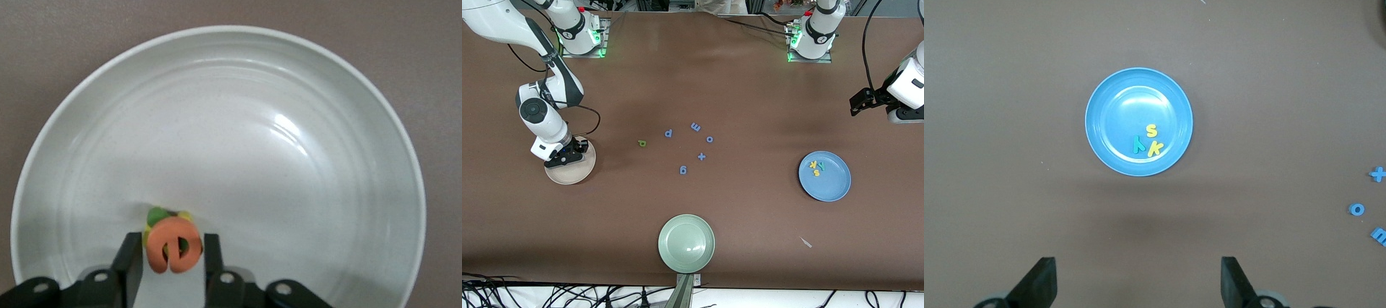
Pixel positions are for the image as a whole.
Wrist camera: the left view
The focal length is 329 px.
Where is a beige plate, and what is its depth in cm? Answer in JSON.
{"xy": [262, 100], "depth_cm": 16.9}
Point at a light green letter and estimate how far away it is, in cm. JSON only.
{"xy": [161, 216], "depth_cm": 16.2}
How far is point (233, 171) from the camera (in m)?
0.174
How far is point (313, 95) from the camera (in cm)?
16.7
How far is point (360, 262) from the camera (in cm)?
17.8
